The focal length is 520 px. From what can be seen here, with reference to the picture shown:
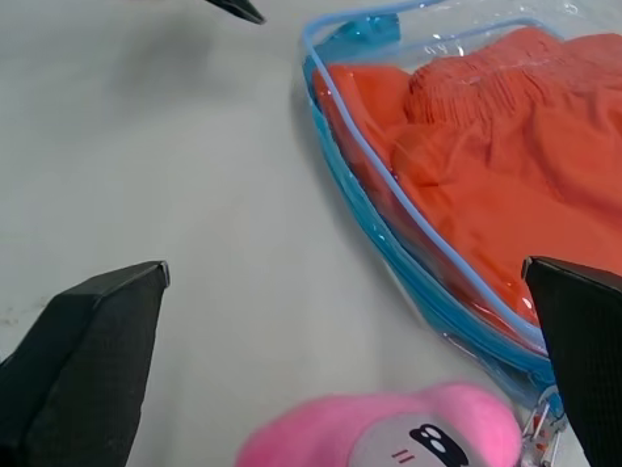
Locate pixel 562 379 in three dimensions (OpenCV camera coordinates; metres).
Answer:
(0.043, 0.025, 0.087)

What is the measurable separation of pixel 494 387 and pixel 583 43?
0.669 ft

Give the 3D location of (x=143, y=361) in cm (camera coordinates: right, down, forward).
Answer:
(-2.8, 2.2, 8.9)

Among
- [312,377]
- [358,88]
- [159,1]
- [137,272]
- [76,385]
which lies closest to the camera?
[76,385]

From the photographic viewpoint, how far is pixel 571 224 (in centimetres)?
21.0

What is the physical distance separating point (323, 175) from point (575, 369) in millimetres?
197

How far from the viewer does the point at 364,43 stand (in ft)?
1.016

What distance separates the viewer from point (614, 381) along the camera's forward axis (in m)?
0.071

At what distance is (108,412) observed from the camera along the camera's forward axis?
0.239 feet

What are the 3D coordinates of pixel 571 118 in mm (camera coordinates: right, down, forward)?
(122, -54, 239)

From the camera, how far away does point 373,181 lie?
0.740 ft

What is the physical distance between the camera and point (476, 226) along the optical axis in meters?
0.204

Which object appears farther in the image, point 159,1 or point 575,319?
point 159,1

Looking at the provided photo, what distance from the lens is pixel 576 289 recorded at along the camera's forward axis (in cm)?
8.3

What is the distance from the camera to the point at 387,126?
261mm

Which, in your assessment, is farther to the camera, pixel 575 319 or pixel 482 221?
pixel 482 221

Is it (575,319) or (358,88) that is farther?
(358,88)

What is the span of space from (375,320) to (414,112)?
0.373 feet

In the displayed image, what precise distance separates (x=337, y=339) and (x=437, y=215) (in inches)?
2.51

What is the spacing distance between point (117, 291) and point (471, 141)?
0.656 ft

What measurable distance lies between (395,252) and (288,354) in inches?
2.33

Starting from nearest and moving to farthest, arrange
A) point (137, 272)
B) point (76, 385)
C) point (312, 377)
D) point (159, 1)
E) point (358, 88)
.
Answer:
point (76, 385)
point (137, 272)
point (312, 377)
point (358, 88)
point (159, 1)

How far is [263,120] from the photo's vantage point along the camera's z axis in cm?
30.4
